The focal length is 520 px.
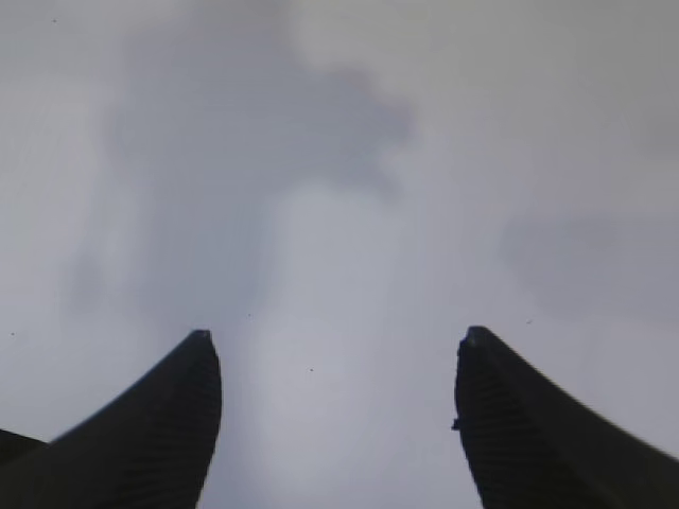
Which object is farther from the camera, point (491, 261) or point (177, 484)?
point (491, 261)

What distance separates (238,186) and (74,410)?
149 mm

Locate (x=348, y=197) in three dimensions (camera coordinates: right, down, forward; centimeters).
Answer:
(0.4, -2.1, 29.5)

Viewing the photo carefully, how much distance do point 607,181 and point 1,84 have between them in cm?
34.1

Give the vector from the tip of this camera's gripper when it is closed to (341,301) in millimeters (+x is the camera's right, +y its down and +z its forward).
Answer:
(1, 13, 176)

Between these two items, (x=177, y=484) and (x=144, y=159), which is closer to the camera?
(x=177, y=484)

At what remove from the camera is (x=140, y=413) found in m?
0.082

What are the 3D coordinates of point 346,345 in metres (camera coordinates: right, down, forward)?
(0.003, 0.063, 0.298)

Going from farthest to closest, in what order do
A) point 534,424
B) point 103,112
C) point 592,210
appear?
point 592,210 > point 103,112 > point 534,424

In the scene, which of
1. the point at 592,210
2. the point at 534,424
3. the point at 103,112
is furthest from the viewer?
the point at 592,210

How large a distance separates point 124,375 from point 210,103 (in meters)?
0.156

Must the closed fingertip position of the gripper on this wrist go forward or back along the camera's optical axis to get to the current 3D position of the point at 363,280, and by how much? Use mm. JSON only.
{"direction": "forward", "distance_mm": 177}

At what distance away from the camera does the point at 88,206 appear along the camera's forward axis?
0.919 feet

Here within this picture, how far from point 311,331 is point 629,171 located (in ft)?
0.694

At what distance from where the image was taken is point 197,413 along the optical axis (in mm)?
100

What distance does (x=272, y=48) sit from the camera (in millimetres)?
288

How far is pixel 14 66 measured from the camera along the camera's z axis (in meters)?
0.274

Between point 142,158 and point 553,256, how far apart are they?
0.789 feet

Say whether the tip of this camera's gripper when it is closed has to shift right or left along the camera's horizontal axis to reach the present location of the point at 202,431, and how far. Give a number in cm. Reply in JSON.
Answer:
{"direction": "left", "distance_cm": 2.6}

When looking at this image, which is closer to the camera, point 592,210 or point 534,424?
point 534,424

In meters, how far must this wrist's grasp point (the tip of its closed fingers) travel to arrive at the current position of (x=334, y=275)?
0.175

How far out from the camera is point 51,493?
0.062 m

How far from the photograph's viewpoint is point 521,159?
30.6 centimetres

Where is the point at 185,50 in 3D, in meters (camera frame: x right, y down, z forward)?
(-0.085, -0.100, 0.284)

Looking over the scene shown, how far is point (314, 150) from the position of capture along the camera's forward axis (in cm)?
29.3

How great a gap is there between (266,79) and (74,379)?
0.193m

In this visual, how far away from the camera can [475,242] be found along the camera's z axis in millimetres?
304
